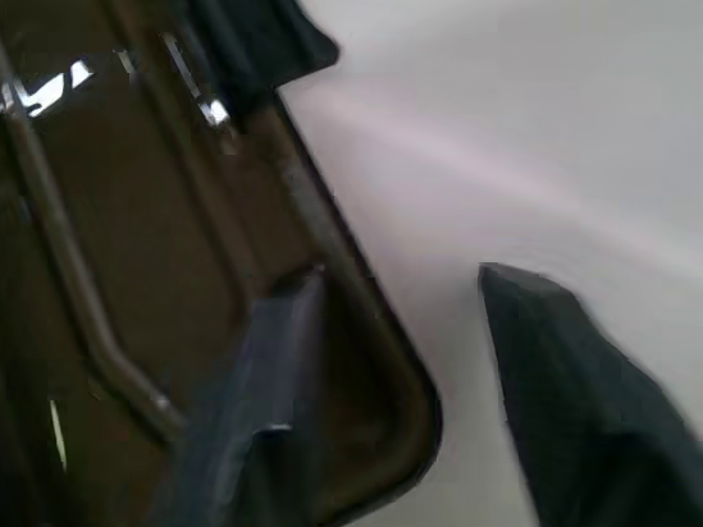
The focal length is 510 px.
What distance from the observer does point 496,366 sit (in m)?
0.099

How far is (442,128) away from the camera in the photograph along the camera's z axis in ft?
0.387

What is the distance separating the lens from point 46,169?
0.369 feet

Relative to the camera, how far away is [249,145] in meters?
0.114

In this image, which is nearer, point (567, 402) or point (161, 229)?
point (567, 402)

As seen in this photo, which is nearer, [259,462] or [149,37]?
[259,462]

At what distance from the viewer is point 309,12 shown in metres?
0.123

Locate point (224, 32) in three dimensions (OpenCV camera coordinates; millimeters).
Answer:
(-30, -55, 117)

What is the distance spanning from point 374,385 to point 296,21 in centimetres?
8.7

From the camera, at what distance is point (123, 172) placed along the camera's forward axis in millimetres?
112

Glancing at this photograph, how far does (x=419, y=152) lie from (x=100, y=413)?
0.290ft

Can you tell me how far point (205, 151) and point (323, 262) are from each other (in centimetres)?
3.8

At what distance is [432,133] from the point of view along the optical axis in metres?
0.117

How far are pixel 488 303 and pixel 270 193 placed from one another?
0.051m

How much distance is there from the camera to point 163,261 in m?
0.105

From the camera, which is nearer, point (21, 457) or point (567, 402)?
point (567, 402)

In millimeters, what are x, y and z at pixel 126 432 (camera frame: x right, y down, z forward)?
(-45, 34, 100)

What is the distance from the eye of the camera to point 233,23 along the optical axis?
11.9 cm

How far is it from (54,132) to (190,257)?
0.157ft

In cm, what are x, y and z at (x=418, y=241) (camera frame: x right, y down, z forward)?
(1.4, -0.5, 10.9)
